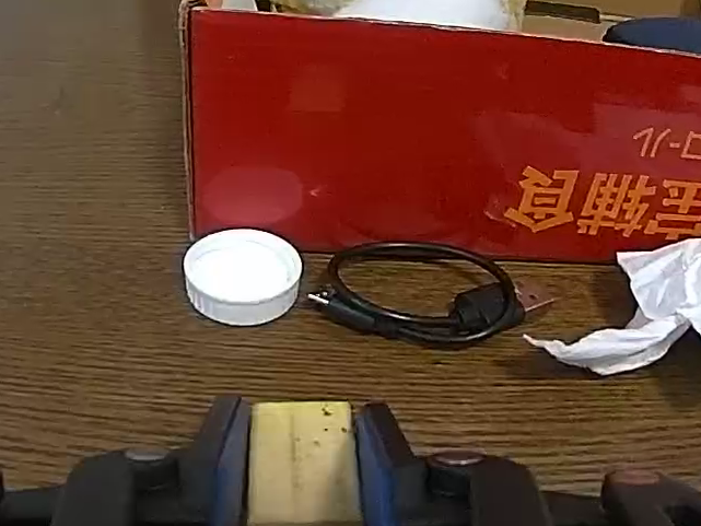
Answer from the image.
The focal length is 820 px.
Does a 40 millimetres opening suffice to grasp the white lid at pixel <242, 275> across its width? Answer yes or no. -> Yes.
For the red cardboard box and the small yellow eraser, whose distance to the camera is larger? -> The red cardboard box.
